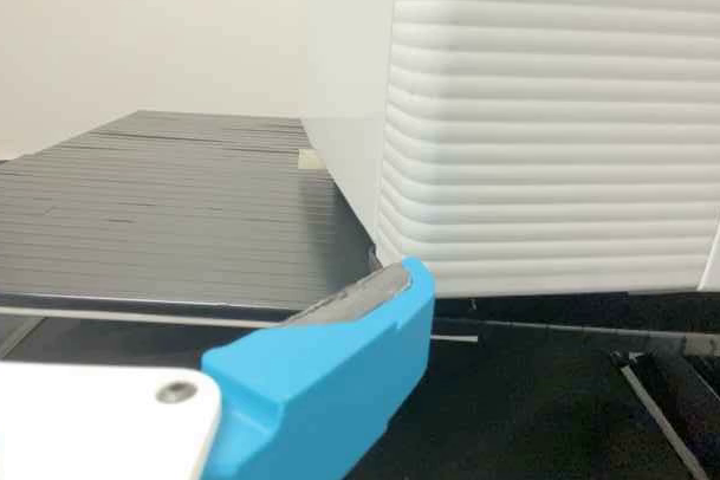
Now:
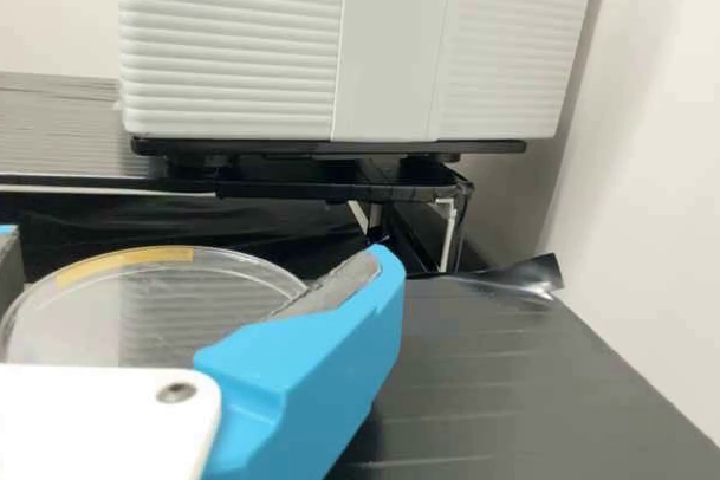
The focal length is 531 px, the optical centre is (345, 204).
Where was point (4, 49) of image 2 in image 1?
[169, 85]
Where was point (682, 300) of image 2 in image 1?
out of view
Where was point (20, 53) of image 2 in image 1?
[184, 90]
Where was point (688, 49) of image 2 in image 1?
out of view
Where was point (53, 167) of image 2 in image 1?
[266, 290]
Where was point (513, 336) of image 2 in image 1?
out of view
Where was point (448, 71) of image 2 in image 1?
out of view
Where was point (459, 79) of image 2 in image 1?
out of view
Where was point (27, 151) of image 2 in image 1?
[227, 255]
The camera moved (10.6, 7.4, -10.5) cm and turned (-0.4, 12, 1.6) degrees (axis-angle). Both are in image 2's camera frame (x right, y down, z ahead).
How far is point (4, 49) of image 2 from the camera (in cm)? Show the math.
Match in image 1: (169, 85)
Lens distortion: small
With the camera's turn undone = (169, 85) rotated by (0.4, -12, -1.6) degrees = (30, 76)
Parallax in y = 76 - 49 = 27 px
Pixels from centre = 76 - 204 = -128 px
Depth = (focal length * move down - pixels from centre * move ahead) / parallax = (531 * 7.4 - (-128) * (-10.5)) / 27 = (3929.4 - 1344) / 27 = 2585.4 / 27 = 95.8 cm
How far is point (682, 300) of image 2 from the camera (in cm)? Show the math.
Match in image 1: out of view, so can't triangulate
Depth by eye ~ 34.4 cm
